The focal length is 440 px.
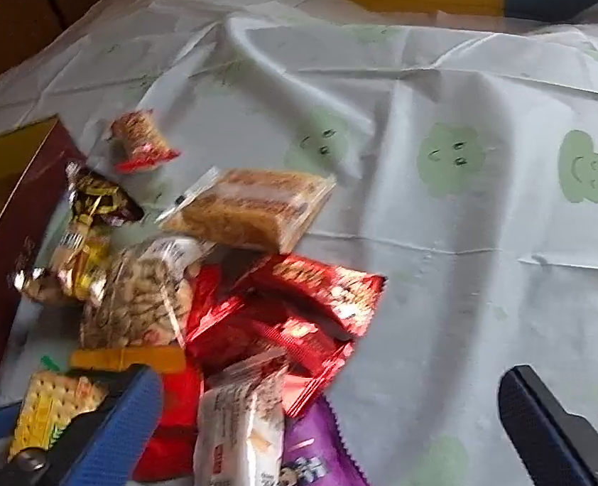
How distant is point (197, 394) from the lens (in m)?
0.20

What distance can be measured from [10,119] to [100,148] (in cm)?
27.4

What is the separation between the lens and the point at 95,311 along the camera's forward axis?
22.2 centimetres

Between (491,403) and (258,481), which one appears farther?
(491,403)

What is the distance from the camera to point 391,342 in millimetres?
207

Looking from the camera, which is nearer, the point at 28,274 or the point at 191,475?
the point at 191,475

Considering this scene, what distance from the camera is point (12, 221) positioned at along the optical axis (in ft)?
0.88

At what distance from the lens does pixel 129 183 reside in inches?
12.66

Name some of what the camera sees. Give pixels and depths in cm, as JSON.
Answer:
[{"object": "purple packet", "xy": [326, 472], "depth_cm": 15.3}]

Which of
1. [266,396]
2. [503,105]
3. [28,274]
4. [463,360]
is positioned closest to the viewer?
[266,396]

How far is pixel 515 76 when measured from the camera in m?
0.30

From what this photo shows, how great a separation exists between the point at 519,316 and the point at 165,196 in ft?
0.79

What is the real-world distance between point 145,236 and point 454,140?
0.22 m

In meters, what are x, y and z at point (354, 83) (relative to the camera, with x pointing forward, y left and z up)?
(0.332, -0.043, 0.128)

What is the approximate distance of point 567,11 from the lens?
0.64 m

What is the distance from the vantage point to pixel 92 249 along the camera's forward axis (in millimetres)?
255

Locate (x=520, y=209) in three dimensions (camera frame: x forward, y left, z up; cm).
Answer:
(23.3, -13.0, 2.0)

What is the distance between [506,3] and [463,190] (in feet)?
2.29
